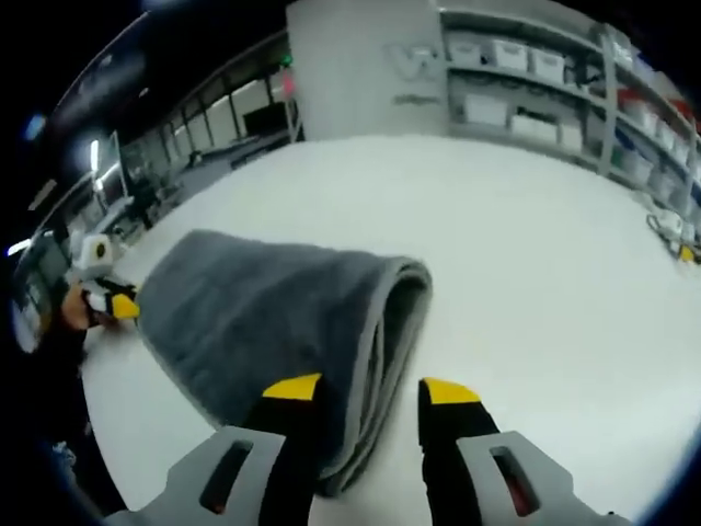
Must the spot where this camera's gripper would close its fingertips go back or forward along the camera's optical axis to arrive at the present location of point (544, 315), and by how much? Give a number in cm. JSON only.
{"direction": "forward", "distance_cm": 3.1}

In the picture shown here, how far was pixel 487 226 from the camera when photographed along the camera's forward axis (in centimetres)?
26.7

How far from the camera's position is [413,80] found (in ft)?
5.800

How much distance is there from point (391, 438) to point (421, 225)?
0.774ft

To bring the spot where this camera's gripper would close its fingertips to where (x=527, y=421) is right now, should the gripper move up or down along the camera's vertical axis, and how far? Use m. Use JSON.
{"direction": "down", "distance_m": 0.041}

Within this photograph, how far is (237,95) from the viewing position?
2.677 metres

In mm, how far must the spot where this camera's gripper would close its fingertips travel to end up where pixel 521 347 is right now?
109

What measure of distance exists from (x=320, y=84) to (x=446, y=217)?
2.731m

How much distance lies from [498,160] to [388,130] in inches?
85.35

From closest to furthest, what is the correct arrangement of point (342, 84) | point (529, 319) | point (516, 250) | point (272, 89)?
point (529, 319), point (516, 250), point (342, 84), point (272, 89)

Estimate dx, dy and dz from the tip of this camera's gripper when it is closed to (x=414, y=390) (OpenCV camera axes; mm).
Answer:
(20, 20, 6)

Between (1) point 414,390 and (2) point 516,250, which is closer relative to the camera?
(1) point 414,390

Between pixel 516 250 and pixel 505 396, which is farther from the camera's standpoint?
pixel 516 250

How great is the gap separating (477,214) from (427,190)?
10.5cm

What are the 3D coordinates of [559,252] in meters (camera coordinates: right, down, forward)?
(0.241, -0.027, 0.215)

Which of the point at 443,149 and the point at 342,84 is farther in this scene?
the point at 342,84

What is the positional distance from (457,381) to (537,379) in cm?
6.4

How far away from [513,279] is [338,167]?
0.471m

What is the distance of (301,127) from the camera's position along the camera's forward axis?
7.618 ft

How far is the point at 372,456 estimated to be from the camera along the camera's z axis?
0.105m

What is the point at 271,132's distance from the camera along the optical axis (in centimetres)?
218.3

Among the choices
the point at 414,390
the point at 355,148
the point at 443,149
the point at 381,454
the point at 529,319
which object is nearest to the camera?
the point at 381,454

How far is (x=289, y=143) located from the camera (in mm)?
2340

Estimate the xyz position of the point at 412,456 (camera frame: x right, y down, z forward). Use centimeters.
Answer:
(2.7, 10.6, 10.2)

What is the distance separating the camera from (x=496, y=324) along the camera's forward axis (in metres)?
0.162

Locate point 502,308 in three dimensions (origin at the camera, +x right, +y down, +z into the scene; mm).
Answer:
(116, 30, 172)

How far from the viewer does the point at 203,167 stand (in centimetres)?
175.2
